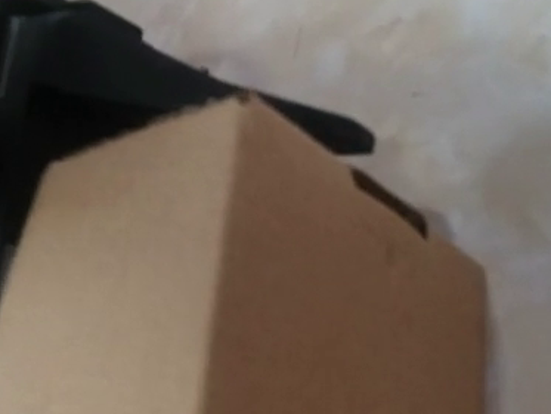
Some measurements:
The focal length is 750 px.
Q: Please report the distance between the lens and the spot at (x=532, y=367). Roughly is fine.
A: 6 inches.
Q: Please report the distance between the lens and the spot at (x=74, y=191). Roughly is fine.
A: 5 inches.
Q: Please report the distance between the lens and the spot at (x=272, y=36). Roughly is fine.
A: 11 inches.
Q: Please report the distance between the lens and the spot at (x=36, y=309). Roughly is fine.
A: 5 inches.
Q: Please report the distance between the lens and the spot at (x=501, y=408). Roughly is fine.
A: 7 inches.
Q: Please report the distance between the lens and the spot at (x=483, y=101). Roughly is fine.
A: 8 inches.
